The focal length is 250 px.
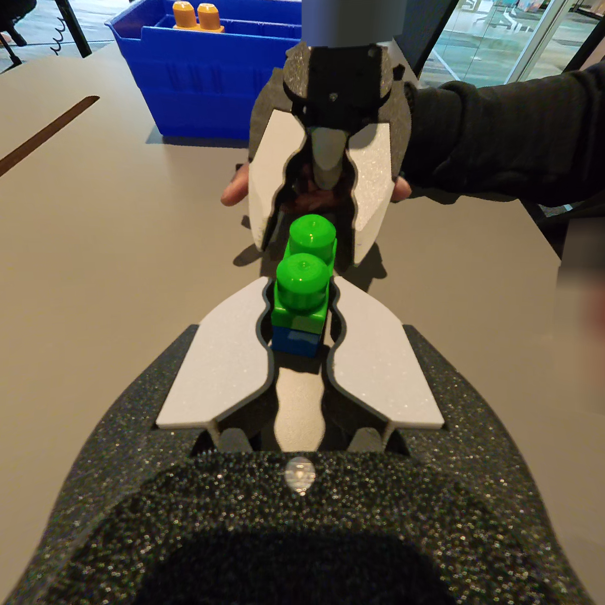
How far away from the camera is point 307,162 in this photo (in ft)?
0.693

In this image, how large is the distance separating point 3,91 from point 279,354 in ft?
1.899

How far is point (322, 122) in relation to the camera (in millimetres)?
180

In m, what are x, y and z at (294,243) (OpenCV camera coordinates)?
(-0.004, -0.034, 0.144)

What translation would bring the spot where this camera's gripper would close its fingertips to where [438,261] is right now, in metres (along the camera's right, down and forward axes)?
(0.131, -0.030, 0.101)

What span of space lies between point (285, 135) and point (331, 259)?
8.8 centimetres

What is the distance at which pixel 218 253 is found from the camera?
23.0 centimetres

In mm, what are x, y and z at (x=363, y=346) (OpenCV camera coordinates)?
(21, 15, 86)

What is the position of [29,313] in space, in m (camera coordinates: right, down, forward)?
(-0.198, 0.008, 0.184)

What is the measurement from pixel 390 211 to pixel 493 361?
178mm

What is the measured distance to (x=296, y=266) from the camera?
0.409 feet

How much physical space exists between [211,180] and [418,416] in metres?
0.311

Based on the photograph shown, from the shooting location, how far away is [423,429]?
62mm

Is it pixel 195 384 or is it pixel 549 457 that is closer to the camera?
pixel 195 384

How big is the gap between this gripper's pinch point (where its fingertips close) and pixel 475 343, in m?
0.151

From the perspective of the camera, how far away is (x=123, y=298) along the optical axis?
7.76 inches

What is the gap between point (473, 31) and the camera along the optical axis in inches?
135.59

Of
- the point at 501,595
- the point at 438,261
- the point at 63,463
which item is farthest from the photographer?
the point at 438,261

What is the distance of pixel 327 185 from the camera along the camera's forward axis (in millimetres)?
225

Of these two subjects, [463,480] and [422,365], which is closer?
[463,480]

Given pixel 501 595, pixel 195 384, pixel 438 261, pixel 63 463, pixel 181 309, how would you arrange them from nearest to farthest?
pixel 501 595, pixel 195 384, pixel 63 463, pixel 181 309, pixel 438 261

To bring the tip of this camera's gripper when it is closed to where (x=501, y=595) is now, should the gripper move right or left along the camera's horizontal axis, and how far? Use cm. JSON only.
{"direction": "right", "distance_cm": 2.9}

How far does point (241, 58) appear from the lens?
26.7 cm

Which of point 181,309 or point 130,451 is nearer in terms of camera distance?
point 130,451

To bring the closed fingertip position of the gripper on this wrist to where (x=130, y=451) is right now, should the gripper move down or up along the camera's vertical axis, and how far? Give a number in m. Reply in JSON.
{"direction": "down", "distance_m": 0.043}

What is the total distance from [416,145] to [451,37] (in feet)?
16.834

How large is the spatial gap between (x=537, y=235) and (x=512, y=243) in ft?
0.125
